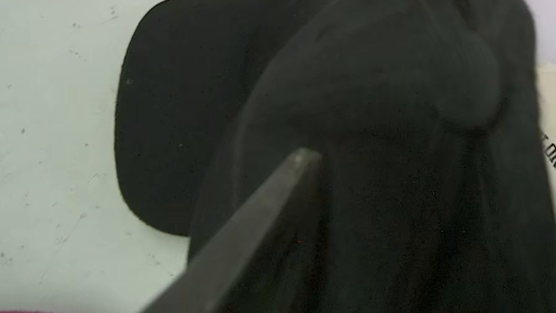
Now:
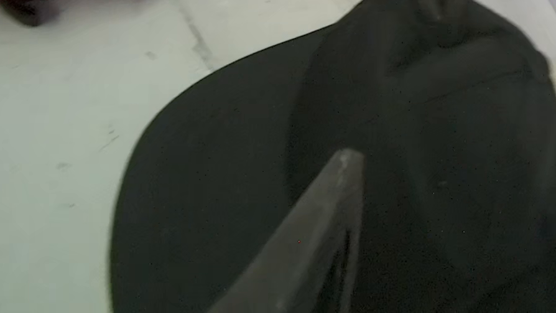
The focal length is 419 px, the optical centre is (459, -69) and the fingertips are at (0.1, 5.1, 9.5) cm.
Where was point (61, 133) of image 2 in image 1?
[77, 4]
